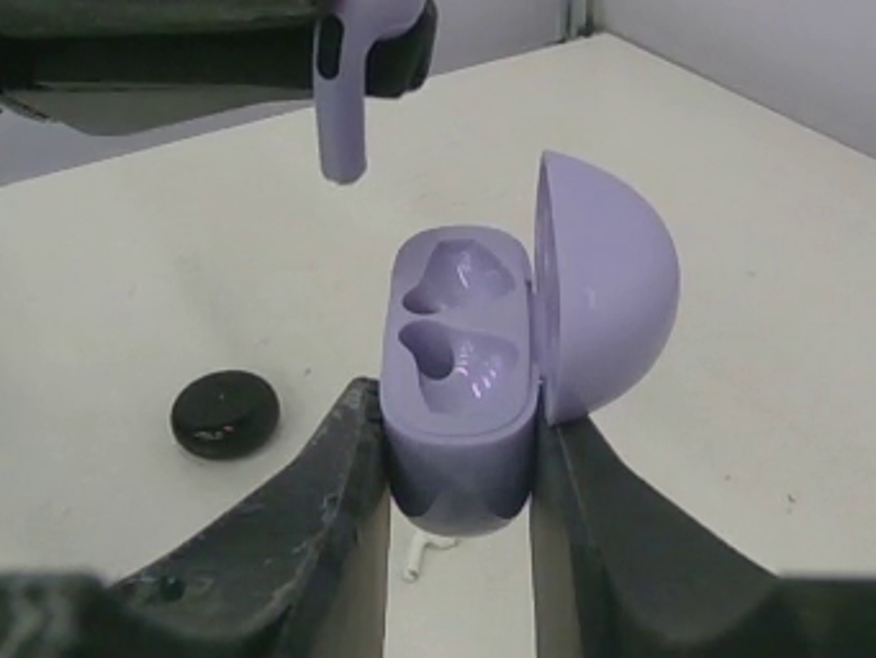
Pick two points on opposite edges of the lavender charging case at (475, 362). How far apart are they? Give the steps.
Physical size ≈ 4.6 cm
Edges: (390, 455), (632, 192)
Size in the image = sqrt((632 - 390)^2 + (455 - 192)^2) = 357 px
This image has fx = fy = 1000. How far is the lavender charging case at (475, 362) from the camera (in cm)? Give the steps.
Distance = focal length * physical size / size in the image = 1000 * 4.6 / 357 = 12.9 cm
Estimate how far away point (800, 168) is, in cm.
67.9
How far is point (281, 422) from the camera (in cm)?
47.1
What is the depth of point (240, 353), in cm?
51.4
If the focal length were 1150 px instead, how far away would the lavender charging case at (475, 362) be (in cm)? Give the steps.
Distance = focal length * physical size / size in the image = 1150 * 4.6 / 357 = 14.8 cm
